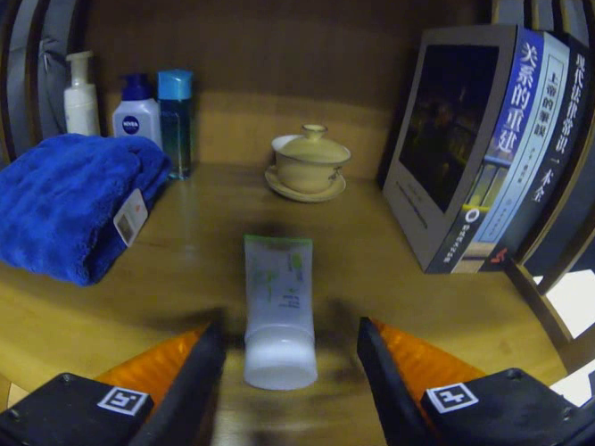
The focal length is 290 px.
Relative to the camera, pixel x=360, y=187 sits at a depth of 0.418 m.
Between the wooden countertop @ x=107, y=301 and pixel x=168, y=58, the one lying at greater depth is pixel x=168, y=58.
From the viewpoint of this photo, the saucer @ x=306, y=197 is 0.351 m away.
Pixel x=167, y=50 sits 0.321 m from the camera.
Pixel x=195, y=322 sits 0.190 m from the camera.
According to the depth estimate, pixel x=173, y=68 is 0.341 m from the camera.
